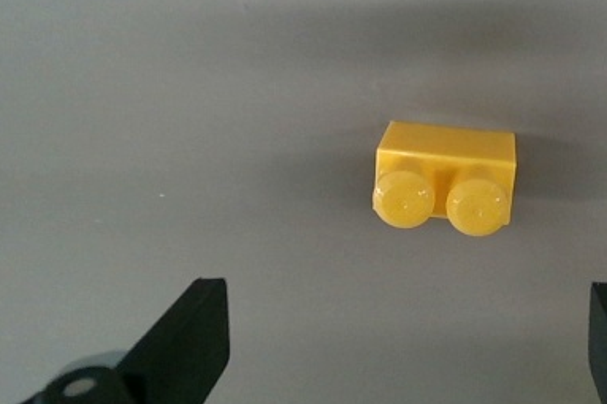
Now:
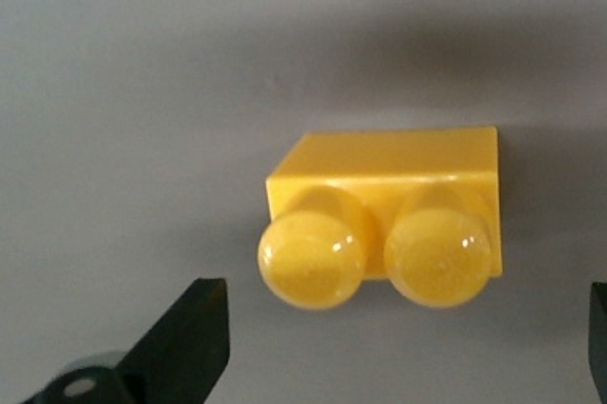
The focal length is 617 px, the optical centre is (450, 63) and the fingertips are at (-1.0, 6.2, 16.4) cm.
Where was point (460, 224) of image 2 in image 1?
[492, 189]
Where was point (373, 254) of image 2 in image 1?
[440, 199]
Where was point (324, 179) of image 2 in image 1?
[410, 153]
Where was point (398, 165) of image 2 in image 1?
[454, 150]
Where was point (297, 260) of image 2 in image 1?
[397, 198]
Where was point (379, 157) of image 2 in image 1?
[442, 143]
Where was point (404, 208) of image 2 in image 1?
[458, 177]
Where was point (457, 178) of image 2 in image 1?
[489, 163]
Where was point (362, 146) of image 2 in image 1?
[429, 135]
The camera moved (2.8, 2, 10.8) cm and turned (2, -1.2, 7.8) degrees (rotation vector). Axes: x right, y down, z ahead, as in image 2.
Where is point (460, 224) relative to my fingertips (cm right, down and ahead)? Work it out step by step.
In image 1: (492, 189)
Lens distortion: small
Without the rotation = (492, 189) rotated by (-2, 1.2, -7.8) degrees = (524, 204)
Shift in x = 524 - 460 = 64 px
Pixels from centre = 524 - 450 = 74 px
Depth = (focal length × move right - pixels from centre × move ahead) / shift = (617 × 2.8 - 74 × 10.8) / 64 = (1727.6 - 799.2) / 64 = 928.4 / 64 = 14.5 cm
Right of the camera = (x - centre x) × depth / focal length = (460 - 450) × 14.5 / 617 = 0.2 cm
Down from the camera = (y - centre y) × depth / focal length = (224 - 63) × 14.5 / 617 = 3.8 cm
Offset = (right, down, depth) - fingertips = (0.2, 3.8, 14.5) - (-1.0, 6.2, 16.4) = (1.2, -2.4, -1.9) cm
Would the fingertips close on that exact spot? no
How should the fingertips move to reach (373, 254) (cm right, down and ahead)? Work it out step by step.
In image 1: (440, 199)
Lens distortion: small
Without the rotation = (440, 199) rotated by (-2, 1.2, -7.8) degrees = (473, 221)
Shift in x = 473 - 373 = 100 px
Pixels from centre = 473 - 450 = 23 px
Depth = (focal length × move right - pixels from centre × move ahead) / shift = (617 × 2.8 - 23 × 10.8) / 100 = (1727.6 - 248.4) / 100 = 1479.2 / 100 = 14.8 cm
Right of the camera = (x - centre x) × depth / focal length = (373 - 450) × 14.8 / 617 = -1.8 cm
Down from the camera = (y - centre y) × depth / focal length = (254 - 63) × 14.8 / 617 = 4.6 cm
Offset = (right, down, depth) - fingertips = (-1.8, 4.6, 14.8) - (-1.0, 6.2, 16.4) = (-0.8, -1.6, -1.6) cm
Would the fingertips close on that exact spot? maybe
